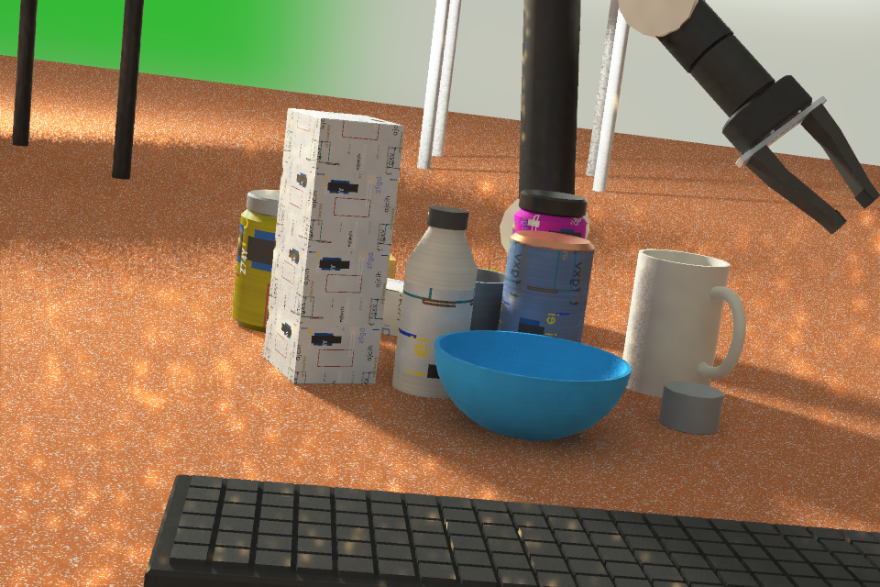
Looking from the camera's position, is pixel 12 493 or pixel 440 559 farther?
pixel 12 493

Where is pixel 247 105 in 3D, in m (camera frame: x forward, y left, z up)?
(4.262, 0.633, 0.621)

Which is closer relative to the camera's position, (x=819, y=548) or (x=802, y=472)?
(x=819, y=548)

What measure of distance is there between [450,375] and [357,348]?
0.119 m

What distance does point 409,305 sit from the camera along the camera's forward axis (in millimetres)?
960

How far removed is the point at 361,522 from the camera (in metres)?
0.650

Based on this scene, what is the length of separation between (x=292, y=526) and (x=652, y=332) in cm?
47.9

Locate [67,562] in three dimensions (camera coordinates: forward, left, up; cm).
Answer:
(60.1, 17.3, -12.5)

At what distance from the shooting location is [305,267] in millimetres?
936

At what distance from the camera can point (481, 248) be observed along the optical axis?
1.741m

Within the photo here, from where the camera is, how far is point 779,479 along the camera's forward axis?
2.847 feet

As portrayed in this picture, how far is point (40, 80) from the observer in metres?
4.213

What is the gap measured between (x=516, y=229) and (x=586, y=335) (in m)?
0.231

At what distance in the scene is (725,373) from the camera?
40.47 inches

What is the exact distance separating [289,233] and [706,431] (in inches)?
13.51

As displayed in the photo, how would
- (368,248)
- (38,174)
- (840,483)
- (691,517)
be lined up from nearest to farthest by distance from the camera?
(691,517), (840,483), (368,248), (38,174)

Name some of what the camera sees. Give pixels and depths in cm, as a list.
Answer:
- bottle (434, 300): 94.9 cm
- cylinder (691, 407): 94.8 cm

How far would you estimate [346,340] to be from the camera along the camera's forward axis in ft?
3.158
